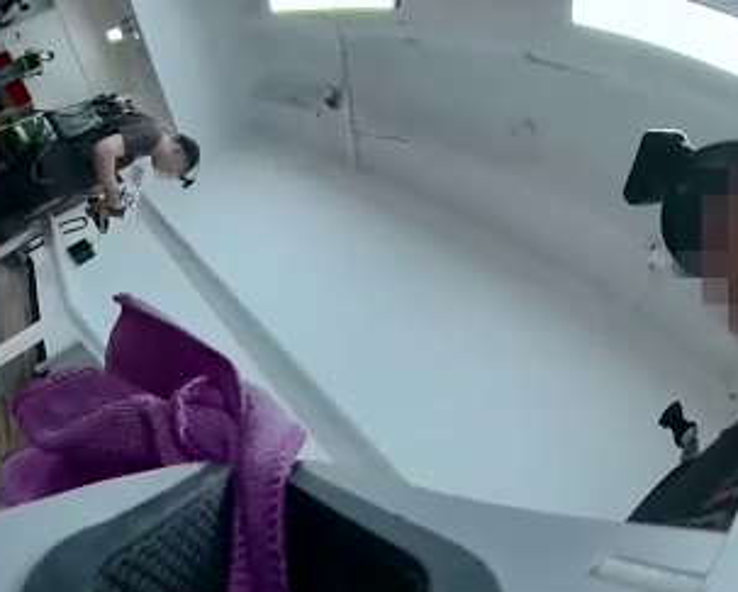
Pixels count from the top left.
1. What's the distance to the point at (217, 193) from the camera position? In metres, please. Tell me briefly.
The depth of the point at (217, 193) is 3.027 metres.
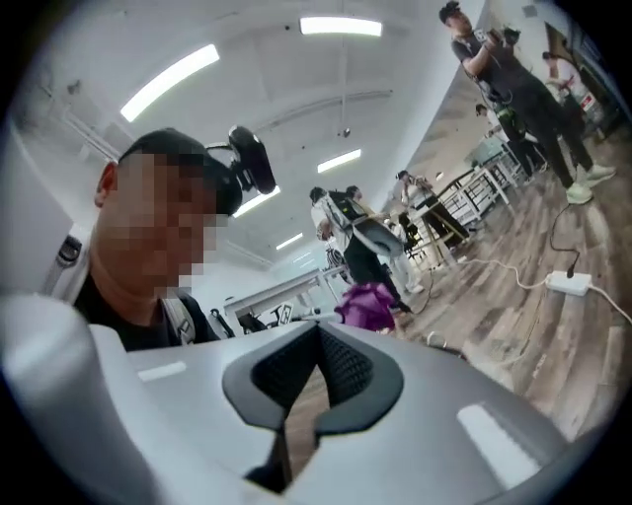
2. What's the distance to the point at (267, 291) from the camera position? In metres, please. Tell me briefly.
The depth of the point at (267, 291) is 1.015 metres.
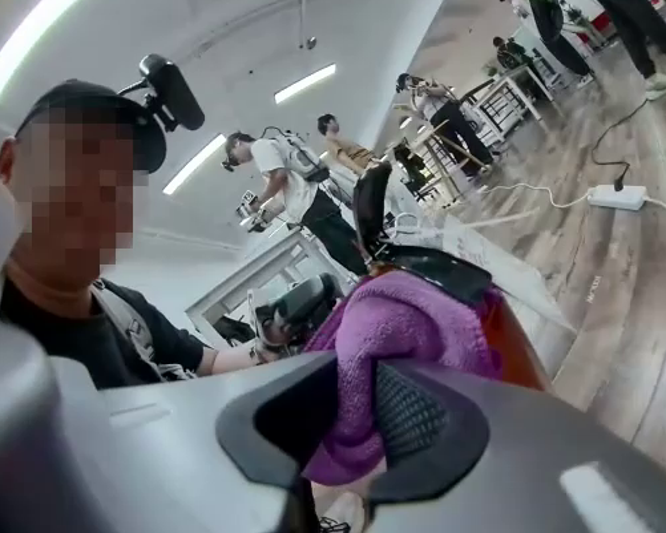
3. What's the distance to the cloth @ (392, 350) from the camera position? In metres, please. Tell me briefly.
The depth of the cloth @ (392, 350) is 0.089 metres.
